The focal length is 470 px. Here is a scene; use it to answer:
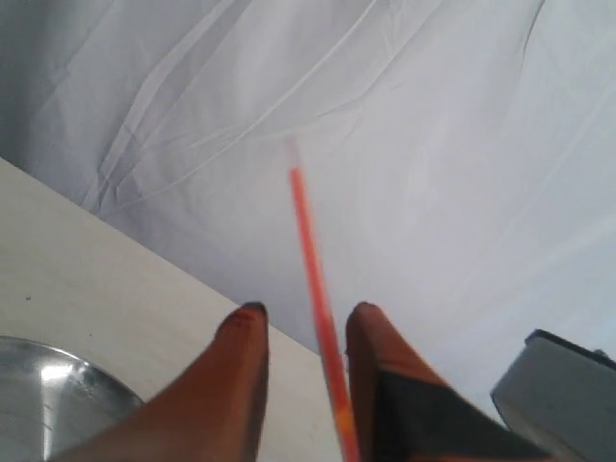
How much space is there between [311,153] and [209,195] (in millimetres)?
160

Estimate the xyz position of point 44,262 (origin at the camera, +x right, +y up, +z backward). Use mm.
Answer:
(-230, -47, -421)

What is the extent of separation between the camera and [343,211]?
73.0cm

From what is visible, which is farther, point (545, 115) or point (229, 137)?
point (545, 115)

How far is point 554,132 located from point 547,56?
115 mm

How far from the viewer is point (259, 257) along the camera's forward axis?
735 millimetres

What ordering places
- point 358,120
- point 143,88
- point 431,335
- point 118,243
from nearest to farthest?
point 118,243, point 143,88, point 358,120, point 431,335

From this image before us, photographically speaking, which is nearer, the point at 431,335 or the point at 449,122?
the point at 449,122

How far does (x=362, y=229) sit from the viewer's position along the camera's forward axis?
0.747 meters

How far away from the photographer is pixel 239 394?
77 millimetres

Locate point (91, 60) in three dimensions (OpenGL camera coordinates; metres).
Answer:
(-0.259, 0.180, -0.578)

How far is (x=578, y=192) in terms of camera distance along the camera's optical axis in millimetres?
767

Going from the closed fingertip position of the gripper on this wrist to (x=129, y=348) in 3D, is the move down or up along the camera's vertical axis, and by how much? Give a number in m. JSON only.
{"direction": "down", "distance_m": 0.090}

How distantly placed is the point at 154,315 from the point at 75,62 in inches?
12.68

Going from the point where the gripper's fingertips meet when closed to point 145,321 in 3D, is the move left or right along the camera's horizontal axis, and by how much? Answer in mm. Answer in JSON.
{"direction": "left", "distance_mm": 158}

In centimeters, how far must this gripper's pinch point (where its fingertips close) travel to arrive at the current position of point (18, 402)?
26.3

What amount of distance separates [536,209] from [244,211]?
0.468 m

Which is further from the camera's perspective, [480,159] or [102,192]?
[480,159]

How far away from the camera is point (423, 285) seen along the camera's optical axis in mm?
800

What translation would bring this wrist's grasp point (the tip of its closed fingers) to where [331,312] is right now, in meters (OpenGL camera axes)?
(0.040, -0.141, -0.674)

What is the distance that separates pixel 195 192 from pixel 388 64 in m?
0.325

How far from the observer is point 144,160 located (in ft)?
2.114

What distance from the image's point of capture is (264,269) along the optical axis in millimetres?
744

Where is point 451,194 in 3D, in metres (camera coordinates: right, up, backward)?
(0.229, 0.022, -0.747)

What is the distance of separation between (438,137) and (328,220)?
0.679 ft

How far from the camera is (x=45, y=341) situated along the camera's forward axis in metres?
0.353

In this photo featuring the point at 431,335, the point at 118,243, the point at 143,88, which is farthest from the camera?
the point at 431,335
